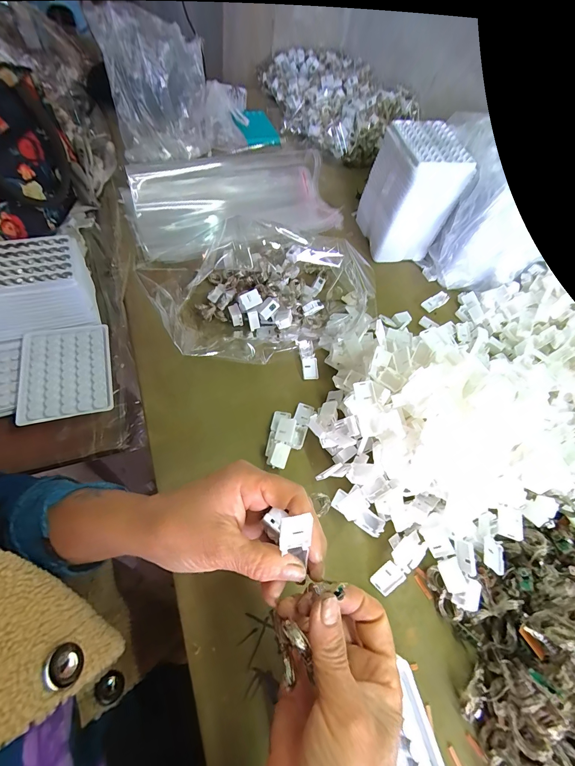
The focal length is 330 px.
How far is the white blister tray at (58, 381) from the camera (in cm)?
38.8
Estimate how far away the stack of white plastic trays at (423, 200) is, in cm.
52.6
